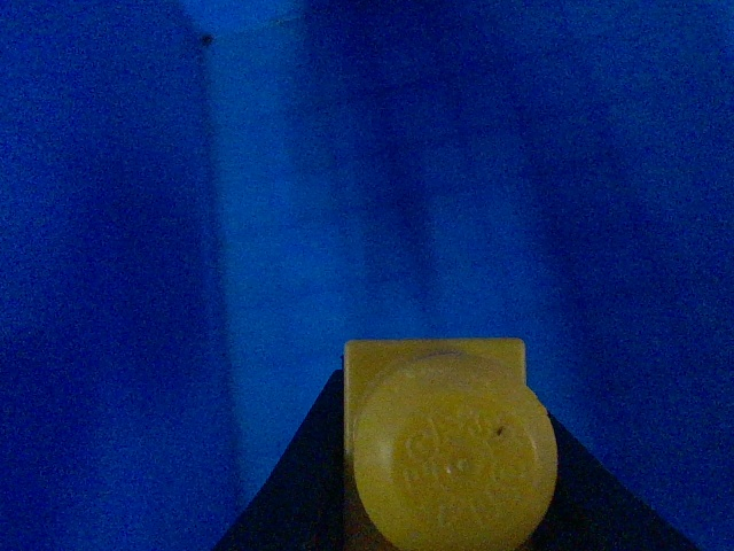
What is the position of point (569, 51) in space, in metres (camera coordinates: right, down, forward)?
(0.098, -0.122, 0.239)

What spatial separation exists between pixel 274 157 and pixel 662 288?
0.656ft

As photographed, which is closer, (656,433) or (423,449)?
(423,449)

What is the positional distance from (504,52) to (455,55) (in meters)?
0.025

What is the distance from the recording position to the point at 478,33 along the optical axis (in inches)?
9.80

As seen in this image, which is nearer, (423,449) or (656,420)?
(423,449)

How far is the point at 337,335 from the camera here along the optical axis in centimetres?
21.4

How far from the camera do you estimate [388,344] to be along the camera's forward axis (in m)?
0.082

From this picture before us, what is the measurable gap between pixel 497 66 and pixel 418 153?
6.3 centimetres

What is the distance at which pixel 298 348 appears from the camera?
0.215m

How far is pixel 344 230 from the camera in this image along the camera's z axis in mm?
228

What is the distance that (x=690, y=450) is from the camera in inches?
7.63

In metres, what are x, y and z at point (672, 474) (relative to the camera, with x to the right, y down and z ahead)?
(0.122, 0.078, 0.191)

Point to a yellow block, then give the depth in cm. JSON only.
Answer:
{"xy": [450, 442], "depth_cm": 6.7}

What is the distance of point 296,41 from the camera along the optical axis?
0.262m

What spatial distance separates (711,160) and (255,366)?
0.237 meters

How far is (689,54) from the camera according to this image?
0.232 meters
